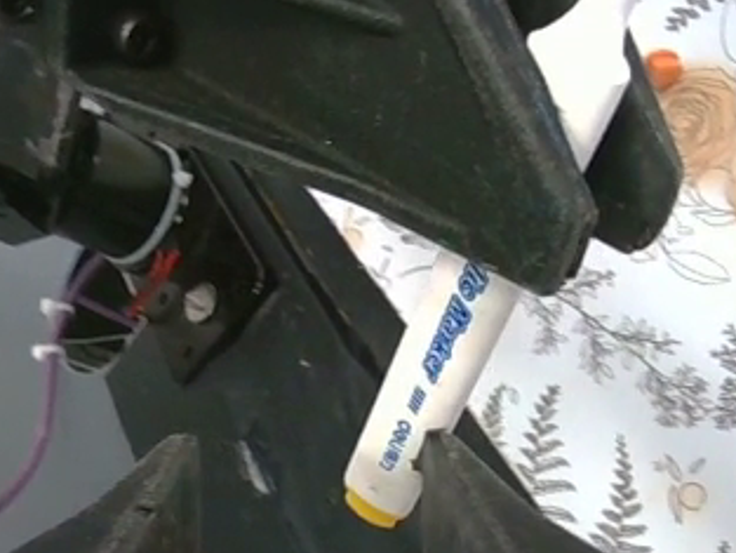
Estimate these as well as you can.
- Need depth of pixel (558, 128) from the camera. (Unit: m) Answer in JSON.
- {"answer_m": 0.109}
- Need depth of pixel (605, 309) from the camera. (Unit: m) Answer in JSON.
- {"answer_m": 0.296}
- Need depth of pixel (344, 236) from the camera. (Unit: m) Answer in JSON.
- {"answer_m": 0.386}
